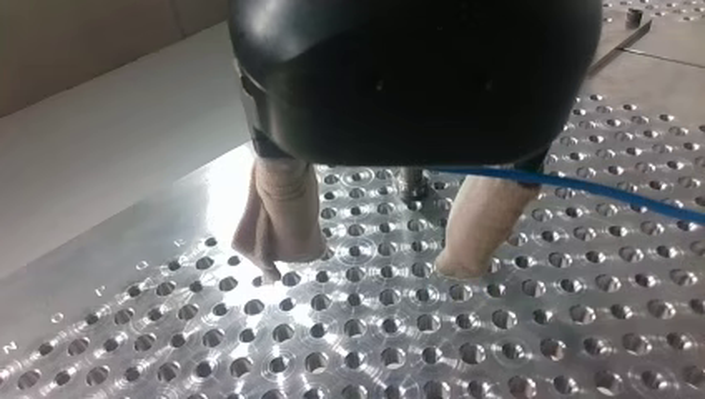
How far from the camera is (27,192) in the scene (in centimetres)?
163.6

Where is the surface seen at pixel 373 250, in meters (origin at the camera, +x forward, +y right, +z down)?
(0.228, 0.007, 0.016)

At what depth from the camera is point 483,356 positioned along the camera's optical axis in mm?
180

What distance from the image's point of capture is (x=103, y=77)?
88.87 inches

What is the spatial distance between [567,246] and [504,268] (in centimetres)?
3.0

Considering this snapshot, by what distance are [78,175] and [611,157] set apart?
1762 millimetres

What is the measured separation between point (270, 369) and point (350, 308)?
0.039 m

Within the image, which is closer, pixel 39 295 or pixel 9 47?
pixel 39 295

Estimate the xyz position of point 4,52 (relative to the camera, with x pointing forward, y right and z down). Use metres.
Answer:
(2.024, -1.423, -0.655)

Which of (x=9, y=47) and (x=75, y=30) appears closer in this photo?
(x=9, y=47)

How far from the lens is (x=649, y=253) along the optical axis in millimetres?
207

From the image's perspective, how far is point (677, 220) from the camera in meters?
0.218

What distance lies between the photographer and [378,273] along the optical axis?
0.217 m

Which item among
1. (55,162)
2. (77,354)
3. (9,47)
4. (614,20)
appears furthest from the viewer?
(9,47)

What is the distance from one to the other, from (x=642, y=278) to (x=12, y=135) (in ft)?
7.527

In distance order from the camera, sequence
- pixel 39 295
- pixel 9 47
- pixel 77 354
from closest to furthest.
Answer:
pixel 77 354 → pixel 39 295 → pixel 9 47

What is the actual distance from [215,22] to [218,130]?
1.098 meters

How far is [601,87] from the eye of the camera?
0.310 meters

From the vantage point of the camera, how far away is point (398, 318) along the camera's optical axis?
0.647 feet

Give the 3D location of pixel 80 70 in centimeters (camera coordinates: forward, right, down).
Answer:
(224.7, -123.0, -64.1)

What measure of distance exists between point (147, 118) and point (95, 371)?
74.36 inches

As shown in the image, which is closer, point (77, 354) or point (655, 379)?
point (655, 379)

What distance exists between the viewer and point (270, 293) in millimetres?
216
